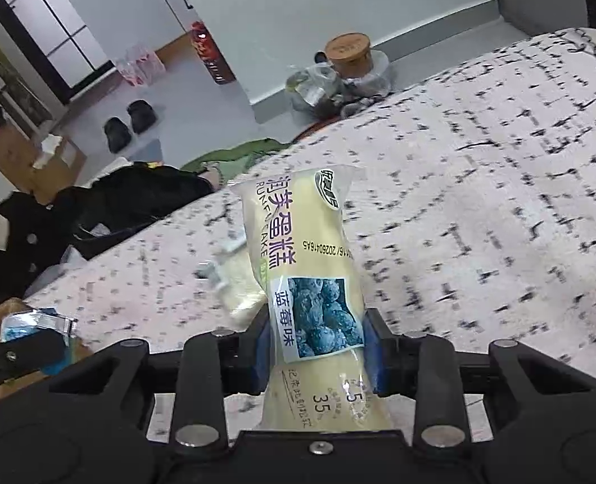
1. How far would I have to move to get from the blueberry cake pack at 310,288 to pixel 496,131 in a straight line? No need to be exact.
9in
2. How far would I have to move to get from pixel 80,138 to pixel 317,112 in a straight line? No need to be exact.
66in
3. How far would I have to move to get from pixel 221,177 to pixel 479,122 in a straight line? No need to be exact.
41in
